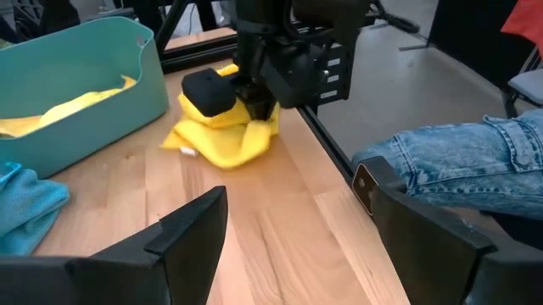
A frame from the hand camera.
Question: Please report the left/right offset of the blue towel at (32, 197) from the gripper. Report lengths in meters.
Answer: 0.288 to the left

